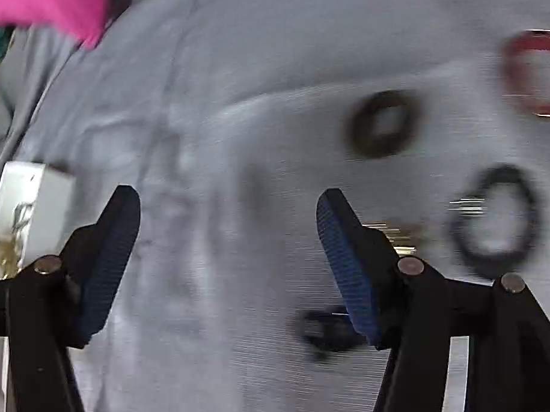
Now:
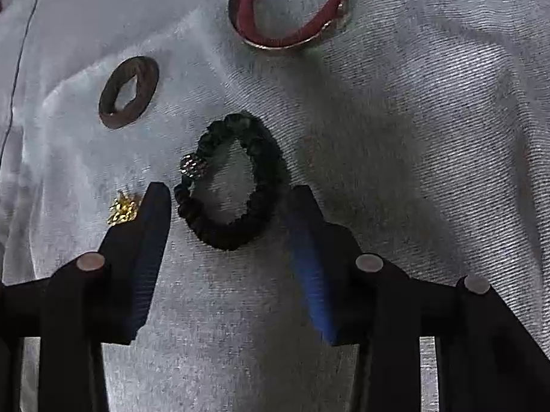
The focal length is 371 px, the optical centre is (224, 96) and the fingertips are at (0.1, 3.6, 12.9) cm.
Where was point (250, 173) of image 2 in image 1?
[515, 216]
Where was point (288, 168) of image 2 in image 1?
out of view
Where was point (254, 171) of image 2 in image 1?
[524, 214]
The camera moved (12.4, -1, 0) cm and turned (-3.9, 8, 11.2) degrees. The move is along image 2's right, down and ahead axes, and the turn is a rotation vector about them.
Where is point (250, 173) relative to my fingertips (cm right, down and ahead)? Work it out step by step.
Match in image 1: (515, 216)
Lens distortion: too large to triangulate
Estimated depth ≈ 15.9 cm
Right of the camera = (x - centre x) * depth / focal length = (250 - 224) * 15.9 / 371 = 1.1 cm
Down from the camera = (y - centre y) * depth / focal length = (173 - 96) * 15.9 / 371 = 3.3 cm
Offset = (right, down, depth) - fingertips = (1.1, 3.3, 15.9) - (0.1, 3.6, 12.9) = (1.0, -0.3, 3.0) cm
Is that point where the fingertips would close? no
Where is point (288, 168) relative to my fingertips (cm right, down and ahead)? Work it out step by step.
Match in image 1: out of view, so can't triangulate
Estimated depth ≈ 14.8 cm
Right of the camera = (x - centre x) * depth / focal length = (288 - 224) * 14.8 / 371 = 2.6 cm
Down from the camera = (y - centre y) * depth / focal length = (168 - 96) * 14.8 / 371 = 2.9 cm
Offset = (right, down, depth) - fingertips = (2.6, 2.9, 14.8) - (0.1, 3.6, 12.9) = (2.5, -0.7, 1.9) cm
Is that point where the fingertips would close? no
